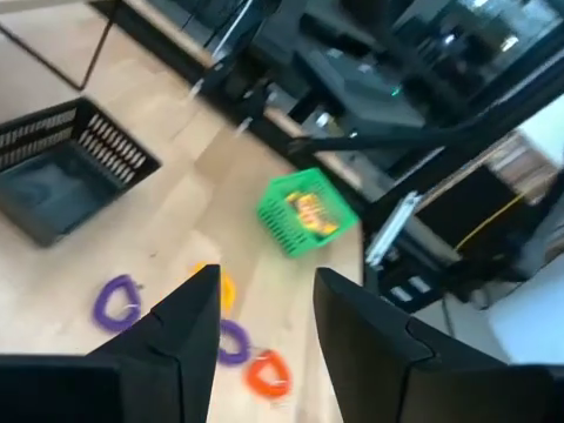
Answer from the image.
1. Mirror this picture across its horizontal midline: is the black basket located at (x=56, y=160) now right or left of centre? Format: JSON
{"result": "left"}
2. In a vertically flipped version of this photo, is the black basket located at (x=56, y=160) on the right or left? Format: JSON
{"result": "left"}
